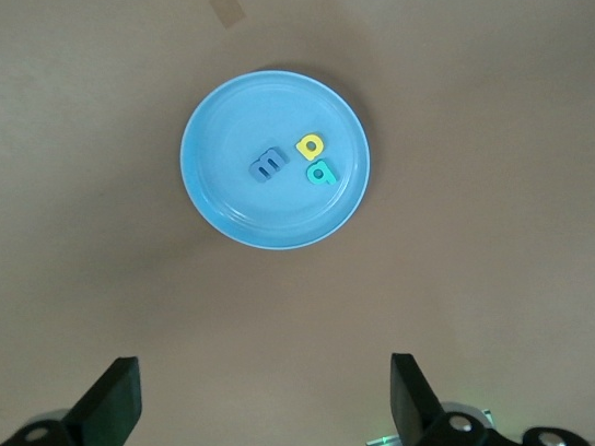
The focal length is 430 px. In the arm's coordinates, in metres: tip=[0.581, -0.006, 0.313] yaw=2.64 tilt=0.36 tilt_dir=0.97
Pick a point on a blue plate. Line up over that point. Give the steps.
Blue plate: pixel (226, 198)
Where the gripper would land: (294, 132)
Offset right in the image ≈ -0.076 m
Offset up in the image ≈ -0.075 m
Image right, in the arm's axes = (cos(yaw), sin(yaw)) = (cos(2.64), sin(2.64)) = (-0.877, 0.481)
Image up, in the arm's axes = (-sin(yaw), cos(yaw)) = (-0.481, -0.877)
Move = offset right × image right + offset up × image up = -0.076 × (-0.877, 0.481) + (-0.075) × (-0.481, -0.877) = (0.103, 0.029) m
New position = tip + move = (0.581, -0.006) + (0.103, 0.029) = (0.684, 0.023) m
Distance to move = √(0.103² + 0.029²) = 0.107 m
Lined up before the move (within 0.02 m)? 0.107 ≥ 0.02, so no
